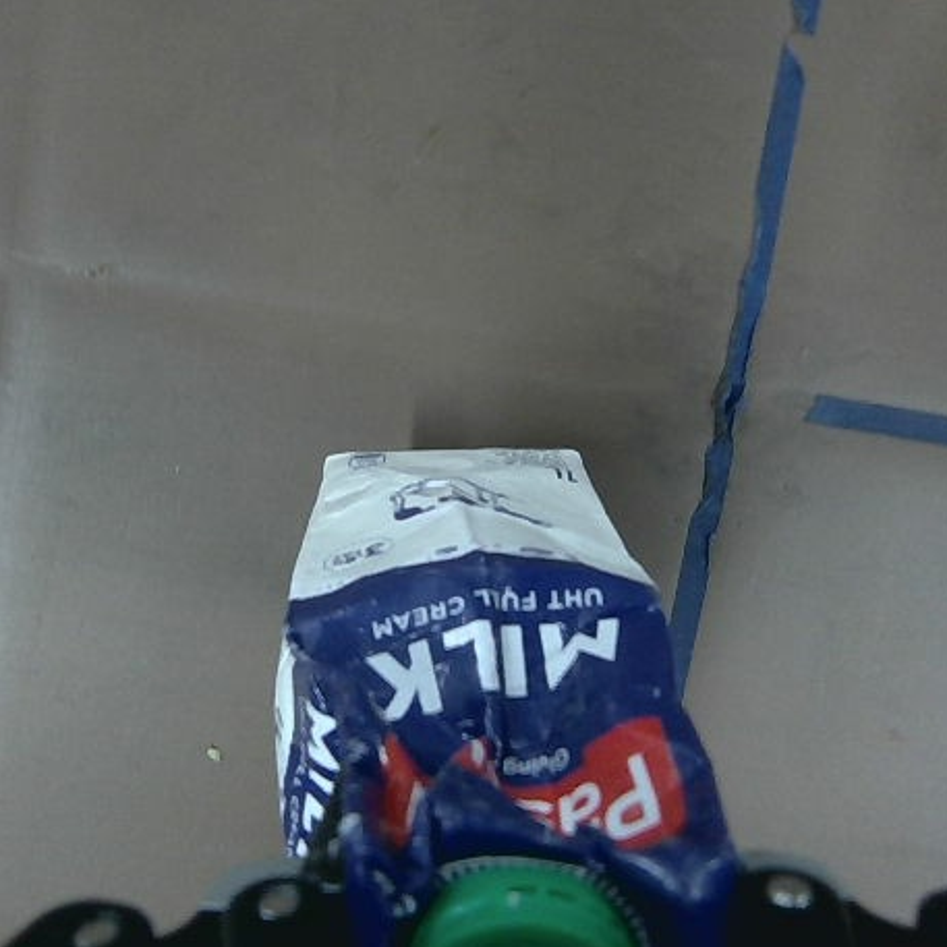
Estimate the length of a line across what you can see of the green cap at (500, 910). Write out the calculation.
Real size: about 2.3 cm
Endpoints: (429, 910), (618, 910)
Apparent size = 618 - 429 = 189 px
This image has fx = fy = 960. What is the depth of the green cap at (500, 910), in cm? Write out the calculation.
Distance = focal length * real size / apparent size = 960 * 2.3 / 189 = 11.7 cm
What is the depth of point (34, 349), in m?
0.310
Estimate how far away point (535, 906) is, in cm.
11.3
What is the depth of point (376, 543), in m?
0.190
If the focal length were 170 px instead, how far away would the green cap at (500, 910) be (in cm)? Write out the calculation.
Distance = focal length * real size / apparent size = 170 * 2.3 / 189 = 2.1 cm
